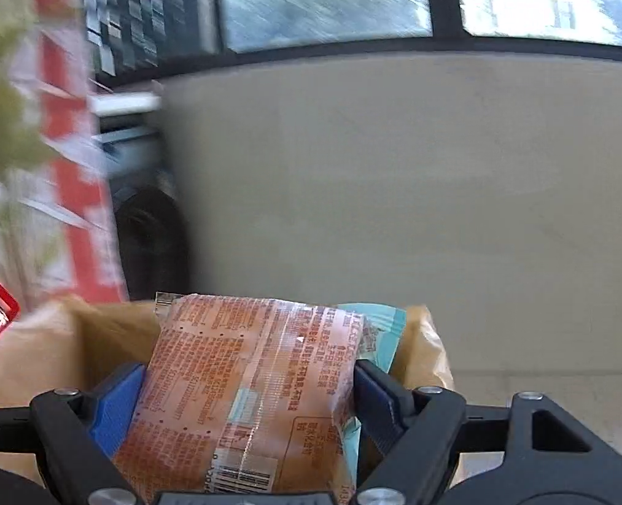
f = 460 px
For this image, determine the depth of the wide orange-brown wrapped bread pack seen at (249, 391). Roughly 4.6 in
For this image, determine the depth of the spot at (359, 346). Roughly 5.2 in
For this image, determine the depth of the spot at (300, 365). Roughly 4.8 in
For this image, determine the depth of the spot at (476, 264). Roughly 51.0 in
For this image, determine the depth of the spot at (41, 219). Roughly 24.4 in
